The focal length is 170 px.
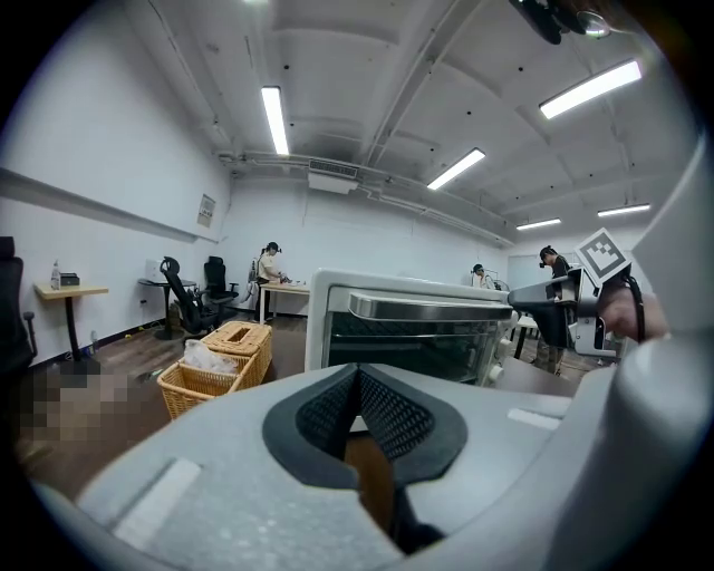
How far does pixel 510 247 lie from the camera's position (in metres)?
4.514

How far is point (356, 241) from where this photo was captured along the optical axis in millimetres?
3717

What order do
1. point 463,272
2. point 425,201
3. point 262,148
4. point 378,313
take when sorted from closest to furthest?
point 378,313 → point 262,148 → point 425,201 → point 463,272

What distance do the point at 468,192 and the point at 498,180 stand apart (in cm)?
88.5

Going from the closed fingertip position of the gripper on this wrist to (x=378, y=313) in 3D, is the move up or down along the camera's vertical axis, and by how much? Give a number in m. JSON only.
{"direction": "up", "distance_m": 0.024}

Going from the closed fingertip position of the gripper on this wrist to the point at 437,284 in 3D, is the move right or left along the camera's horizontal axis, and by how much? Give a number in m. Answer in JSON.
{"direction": "right", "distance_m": 0.110}

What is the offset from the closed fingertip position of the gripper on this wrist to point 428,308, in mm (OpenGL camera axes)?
(74, 26, -71)

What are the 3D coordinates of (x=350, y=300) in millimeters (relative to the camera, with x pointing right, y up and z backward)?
(-7, -19, -194)

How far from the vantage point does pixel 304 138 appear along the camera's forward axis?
2.480 m

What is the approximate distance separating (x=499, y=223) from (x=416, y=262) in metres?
3.483

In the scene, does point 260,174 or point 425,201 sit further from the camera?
point 425,201

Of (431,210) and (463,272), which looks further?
(463,272)

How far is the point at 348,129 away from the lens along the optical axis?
2.278 meters

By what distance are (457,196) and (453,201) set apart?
903mm

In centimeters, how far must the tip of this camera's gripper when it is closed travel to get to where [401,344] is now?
40.0

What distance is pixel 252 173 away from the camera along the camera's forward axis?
3121 millimetres

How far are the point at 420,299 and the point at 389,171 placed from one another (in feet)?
13.938

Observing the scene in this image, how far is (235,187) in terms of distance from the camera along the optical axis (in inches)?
120.86

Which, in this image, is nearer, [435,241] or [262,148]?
[262,148]

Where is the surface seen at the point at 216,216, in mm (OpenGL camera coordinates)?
(-2863, 1378, -2746)

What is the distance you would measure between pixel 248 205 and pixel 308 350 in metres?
4.210

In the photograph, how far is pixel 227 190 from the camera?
9.279ft

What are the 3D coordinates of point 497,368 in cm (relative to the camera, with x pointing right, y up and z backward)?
(29.7, -18.0, -27.4)

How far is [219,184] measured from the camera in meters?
2.503

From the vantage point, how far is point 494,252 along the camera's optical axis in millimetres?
4619

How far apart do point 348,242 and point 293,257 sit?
1.232 meters

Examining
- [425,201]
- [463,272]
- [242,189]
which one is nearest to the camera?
[242,189]
